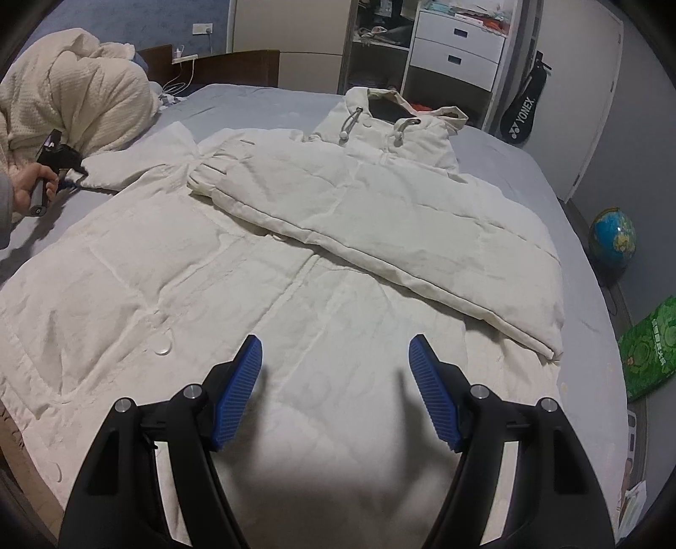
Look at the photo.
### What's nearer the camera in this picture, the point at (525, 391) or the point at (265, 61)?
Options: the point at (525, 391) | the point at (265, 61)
the point at (525, 391)

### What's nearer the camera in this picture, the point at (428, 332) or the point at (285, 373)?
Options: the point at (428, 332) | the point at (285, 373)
the point at (285, 373)

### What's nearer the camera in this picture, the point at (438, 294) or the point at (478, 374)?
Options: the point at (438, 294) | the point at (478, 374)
the point at (478, 374)

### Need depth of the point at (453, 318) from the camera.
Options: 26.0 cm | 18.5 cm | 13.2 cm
18.5 cm

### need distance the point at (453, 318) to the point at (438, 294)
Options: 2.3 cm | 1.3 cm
2.3 cm

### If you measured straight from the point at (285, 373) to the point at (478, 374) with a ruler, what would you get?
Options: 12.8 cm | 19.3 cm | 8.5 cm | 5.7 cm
12.8 cm

